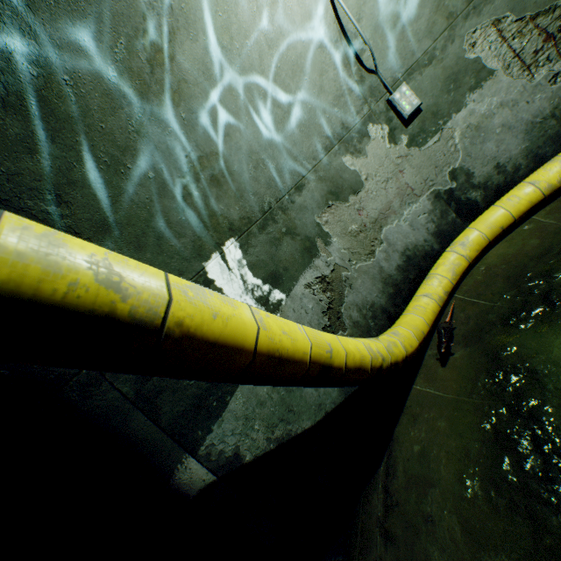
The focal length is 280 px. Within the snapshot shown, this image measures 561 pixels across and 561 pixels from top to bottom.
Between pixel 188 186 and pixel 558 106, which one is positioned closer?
pixel 188 186

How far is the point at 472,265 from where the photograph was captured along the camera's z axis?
4375 millimetres

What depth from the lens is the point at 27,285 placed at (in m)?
0.71

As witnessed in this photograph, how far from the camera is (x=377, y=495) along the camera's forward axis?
107 inches

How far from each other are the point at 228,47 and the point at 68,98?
5.61 ft

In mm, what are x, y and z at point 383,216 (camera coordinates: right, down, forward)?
(1621, -1014, 4414)

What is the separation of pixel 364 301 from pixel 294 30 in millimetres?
3440

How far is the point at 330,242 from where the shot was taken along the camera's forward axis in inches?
161

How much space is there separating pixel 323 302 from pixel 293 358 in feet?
7.24

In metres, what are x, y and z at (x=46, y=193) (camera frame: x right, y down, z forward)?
(-1.43, -0.53, 1.71)

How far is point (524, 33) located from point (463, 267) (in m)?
3.19

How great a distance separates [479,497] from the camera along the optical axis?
239cm

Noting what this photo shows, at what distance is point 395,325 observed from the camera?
3.70 meters

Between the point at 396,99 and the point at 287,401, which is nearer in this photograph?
the point at 287,401

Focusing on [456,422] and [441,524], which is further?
[456,422]

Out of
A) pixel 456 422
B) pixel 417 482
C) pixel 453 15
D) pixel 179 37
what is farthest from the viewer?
pixel 453 15

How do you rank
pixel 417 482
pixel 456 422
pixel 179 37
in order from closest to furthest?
1. pixel 179 37
2. pixel 417 482
3. pixel 456 422

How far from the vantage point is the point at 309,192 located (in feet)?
13.2

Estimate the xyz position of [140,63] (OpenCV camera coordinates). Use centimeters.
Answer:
(-105, -163, 211)

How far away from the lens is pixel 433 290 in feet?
13.4

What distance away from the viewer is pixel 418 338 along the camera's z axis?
3.51 metres

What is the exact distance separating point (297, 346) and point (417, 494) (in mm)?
2239

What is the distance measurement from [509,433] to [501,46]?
4.89 m
